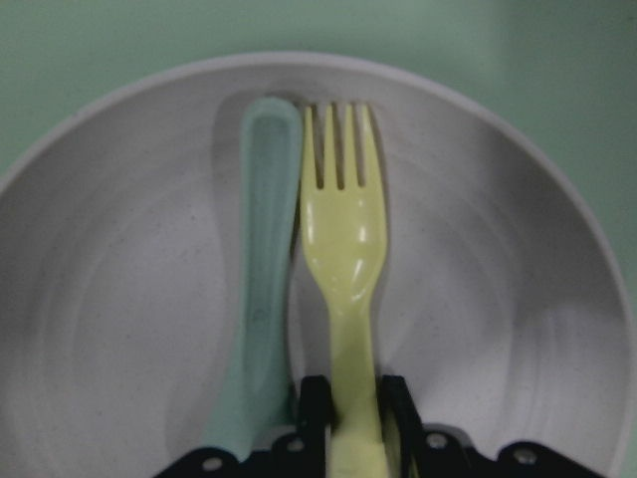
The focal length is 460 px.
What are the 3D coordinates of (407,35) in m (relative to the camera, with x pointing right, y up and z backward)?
(0.025, 0.059, -0.133)

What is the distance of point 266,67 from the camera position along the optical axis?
4.60 inches

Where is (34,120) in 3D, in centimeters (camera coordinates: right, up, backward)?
(-8.4, 3.5, -13.5)

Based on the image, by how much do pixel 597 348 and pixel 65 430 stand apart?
0.176m

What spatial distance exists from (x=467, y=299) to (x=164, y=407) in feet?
0.348

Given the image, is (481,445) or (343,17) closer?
(343,17)

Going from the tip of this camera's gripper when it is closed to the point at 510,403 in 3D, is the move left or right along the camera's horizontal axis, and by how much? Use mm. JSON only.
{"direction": "right", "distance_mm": 53}

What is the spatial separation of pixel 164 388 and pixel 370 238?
0.084 m

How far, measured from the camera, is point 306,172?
0.433 ft

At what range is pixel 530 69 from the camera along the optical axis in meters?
0.136

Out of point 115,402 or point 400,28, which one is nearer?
point 400,28

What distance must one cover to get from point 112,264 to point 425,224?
0.097m

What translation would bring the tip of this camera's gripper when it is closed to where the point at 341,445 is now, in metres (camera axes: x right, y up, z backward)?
(-0.005, -0.009, 0.010)

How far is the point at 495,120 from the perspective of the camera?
122mm

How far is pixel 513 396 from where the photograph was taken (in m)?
0.157

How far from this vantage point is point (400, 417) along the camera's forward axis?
12.9 cm

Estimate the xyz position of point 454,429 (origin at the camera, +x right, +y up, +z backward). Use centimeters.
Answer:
(3.6, -5.0, -12.2)

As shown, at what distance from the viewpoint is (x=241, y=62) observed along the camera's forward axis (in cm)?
11.5

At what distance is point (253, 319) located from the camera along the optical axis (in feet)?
0.470

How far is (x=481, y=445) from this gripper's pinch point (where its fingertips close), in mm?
46

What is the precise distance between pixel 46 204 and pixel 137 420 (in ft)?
0.253

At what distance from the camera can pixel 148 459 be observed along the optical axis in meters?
0.158
